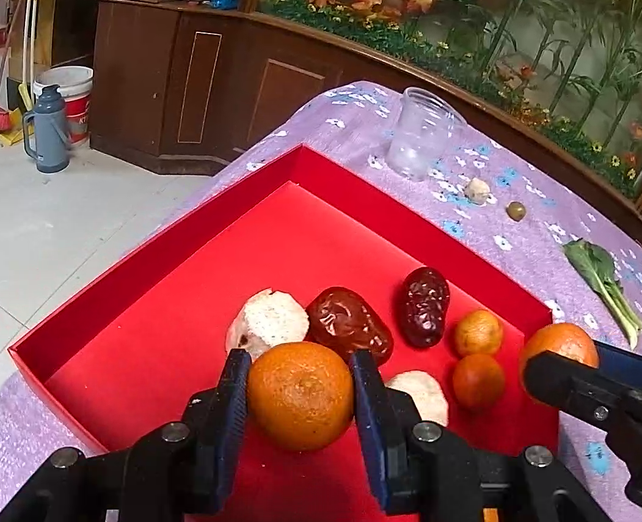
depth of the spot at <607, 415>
about 0.089 m

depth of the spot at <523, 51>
about 1.084 m

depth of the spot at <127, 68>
about 1.208 m

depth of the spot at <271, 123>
about 1.410 m

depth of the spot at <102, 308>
about 0.139 m

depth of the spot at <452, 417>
about 0.188 m

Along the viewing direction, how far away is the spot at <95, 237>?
about 1.137 m

